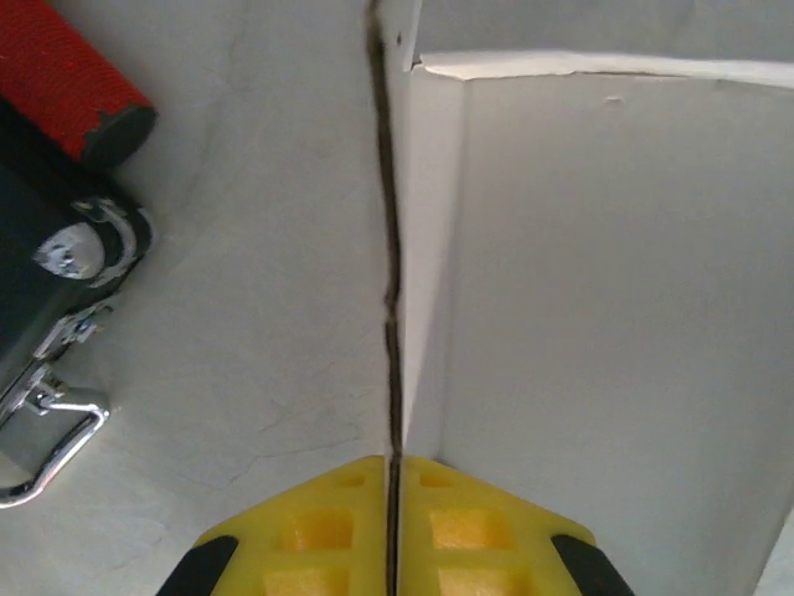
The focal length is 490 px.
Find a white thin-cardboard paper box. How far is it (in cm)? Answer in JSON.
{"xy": [599, 201], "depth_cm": 21.0}
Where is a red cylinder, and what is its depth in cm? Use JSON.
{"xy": [56, 80], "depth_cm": 18.1}
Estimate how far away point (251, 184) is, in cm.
22.3
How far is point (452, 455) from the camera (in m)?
0.260
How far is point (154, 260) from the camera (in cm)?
23.9
